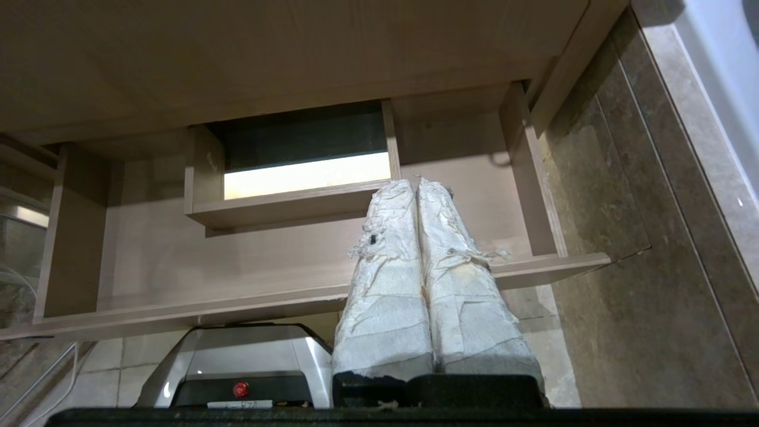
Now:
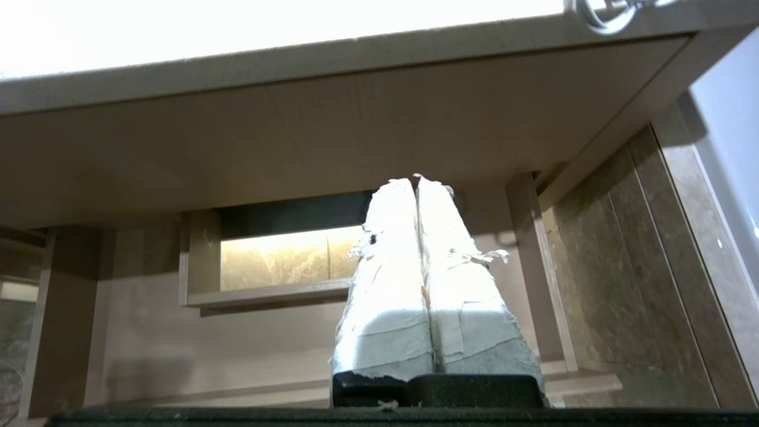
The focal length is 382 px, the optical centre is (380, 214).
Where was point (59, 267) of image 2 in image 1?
[70, 185]
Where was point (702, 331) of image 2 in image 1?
[684, 194]
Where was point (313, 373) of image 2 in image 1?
[319, 284]
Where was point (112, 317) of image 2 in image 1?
[121, 240]
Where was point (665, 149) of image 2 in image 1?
[646, 30]
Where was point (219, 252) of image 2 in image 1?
[224, 180]
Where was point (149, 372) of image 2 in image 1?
[157, 290]
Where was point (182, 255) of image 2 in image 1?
[188, 168]
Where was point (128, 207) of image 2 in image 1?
[137, 111]
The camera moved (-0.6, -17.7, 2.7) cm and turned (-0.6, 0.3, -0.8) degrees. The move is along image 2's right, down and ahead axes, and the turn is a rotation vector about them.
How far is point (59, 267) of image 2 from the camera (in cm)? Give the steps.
Same point in image 1: (70, 185)
Lens distortion: small
With the camera's turn undone = (70, 185) rotated by (0.6, -0.3, 0.8) degrees = (67, 176)
Disparity in y = 176 - 267 = -91 px
Pixels from centre = 176 - 214 = -38 px
Depth = (focal length × move down - pixels from centre × move ahead) / disparity = (382 × (-17.7) - (-38) × 2.7) / (-91) = (-6761.4 - (-102.6)) / (-91) = -6658.8 / (-91) = 73.2 cm
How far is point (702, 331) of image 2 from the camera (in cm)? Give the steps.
Same point in image 1: (684, 194)
Lens distortion: small
With the camera's turn undone = (684, 194) rotated by (0.6, -0.3, 0.8) degrees = (681, 194)
Disparity in y = 194 - 331 = -137 px
Pixels from centre = 194 - 214 = -20 px
Depth = (focal length × move down - pixels from centre × move ahead) / disparity = (382 × (-17.7) - (-20) × 2.7) / (-137) = (-6761.4 - (-54)) / (-137) = -6707.4 / (-137) = 49.0 cm
